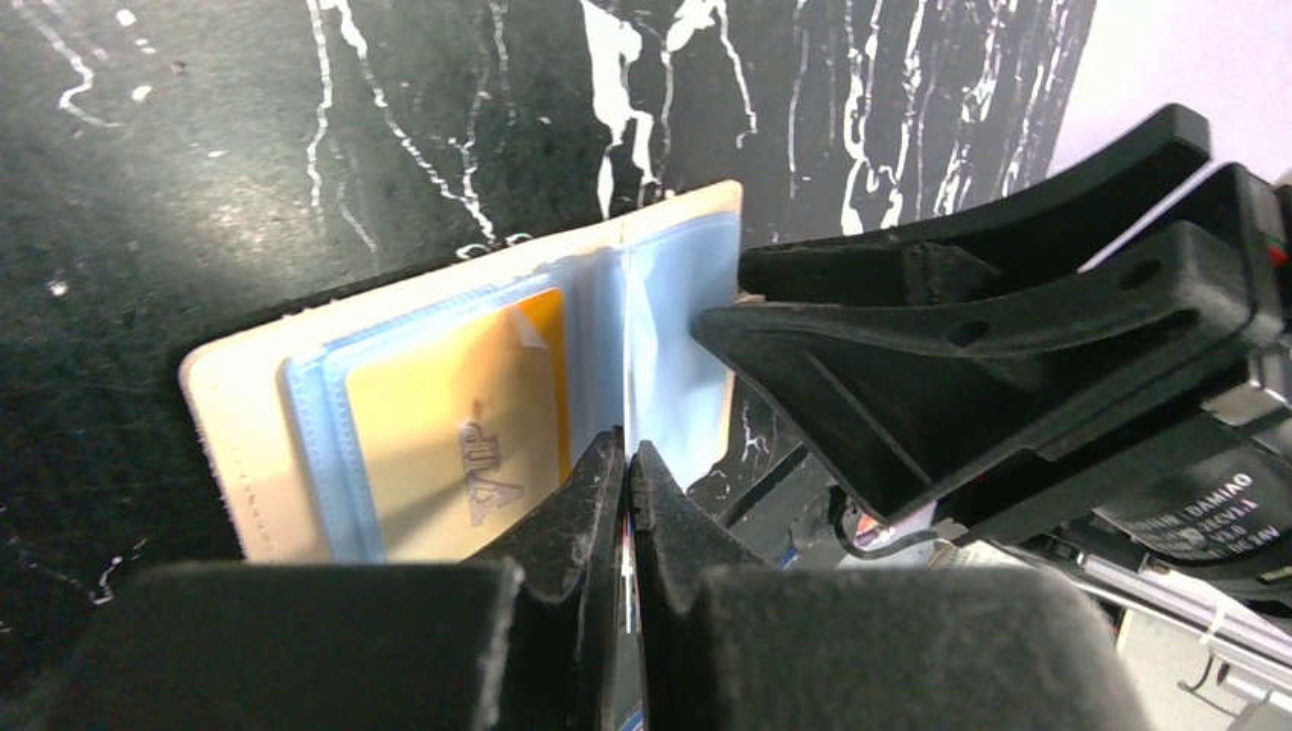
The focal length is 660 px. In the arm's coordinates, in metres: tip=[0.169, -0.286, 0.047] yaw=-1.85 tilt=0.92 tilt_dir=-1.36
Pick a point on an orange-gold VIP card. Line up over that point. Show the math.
Orange-gold VIP card: pixel (457, 410)
Going straight down, the gripper lands at: (539, 408)
Error right in the picture ≈ -0.024 m
Error up in the picture ≈ 0.010 m
Picture right, in the arm's axes = (cos(yaw), sin(yaw)) = (cos(-1.85), sin(-1.85)) = (-0.276, -0.961)
Picture up, in the arm's axes = (-sin(yaw), cos(yaw)) = (0.961, -0.276)
Move = error right × picture right + error up × picture up = -0.024 × (-0.276, -0.961) + 0.010 × (0.961, -0.276) = (0.016, 0.020) m
New position = tip + move = (0.169, -0.286) + (0.016, 0.020) = (0.185, -0.266) m
Distance to move = √(0.016² + 0.020²) = 0.026 m
Lined up before moving (within 0.02 m)? 0.026 ≥ 0.02, so no
